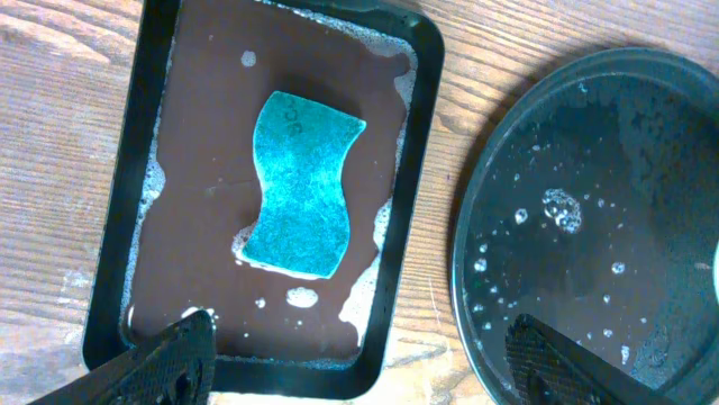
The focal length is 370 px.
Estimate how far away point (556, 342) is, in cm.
7.6
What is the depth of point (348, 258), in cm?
28.4
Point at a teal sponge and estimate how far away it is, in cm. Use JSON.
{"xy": [301, 186], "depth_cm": 24.8}
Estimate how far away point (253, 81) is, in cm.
26.0
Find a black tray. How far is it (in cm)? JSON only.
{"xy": [595, 226], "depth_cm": 33.1}
